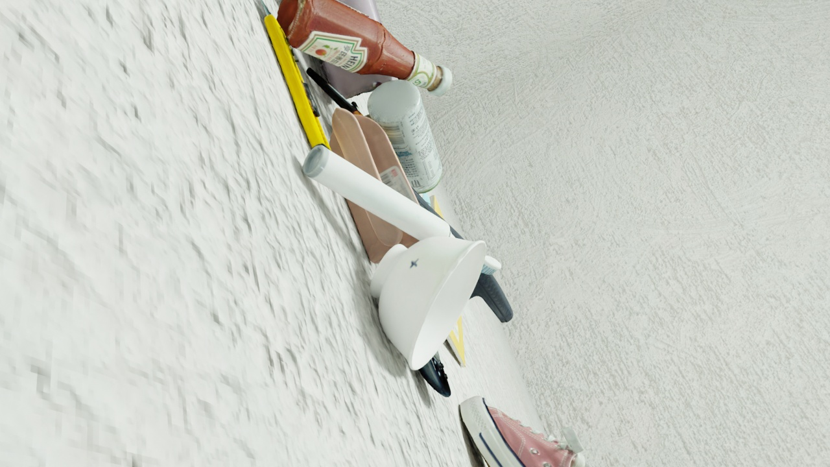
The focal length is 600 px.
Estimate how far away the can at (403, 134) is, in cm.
68.1
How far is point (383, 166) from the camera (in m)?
0.528
